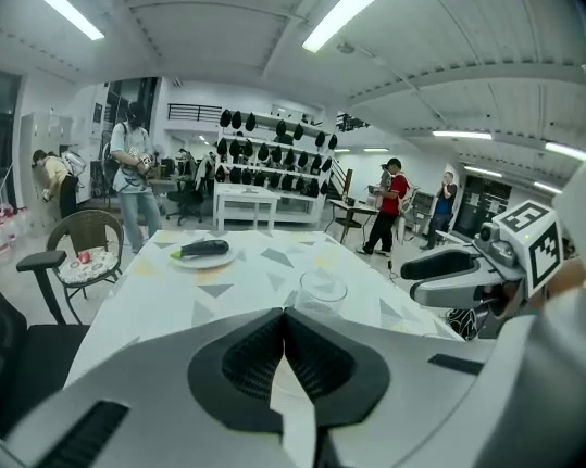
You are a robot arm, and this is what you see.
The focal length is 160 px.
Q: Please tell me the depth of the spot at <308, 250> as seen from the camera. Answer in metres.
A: 0.586 meters
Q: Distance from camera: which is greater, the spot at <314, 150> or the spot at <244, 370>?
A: The spot at <314, 150>
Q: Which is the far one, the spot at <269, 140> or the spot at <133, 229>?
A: The spot at <269, 140>
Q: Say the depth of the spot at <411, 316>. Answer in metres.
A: 0.330 meters
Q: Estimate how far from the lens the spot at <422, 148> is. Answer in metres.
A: 3.776 meters
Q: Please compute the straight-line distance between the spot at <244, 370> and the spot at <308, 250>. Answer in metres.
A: 0.529 meters
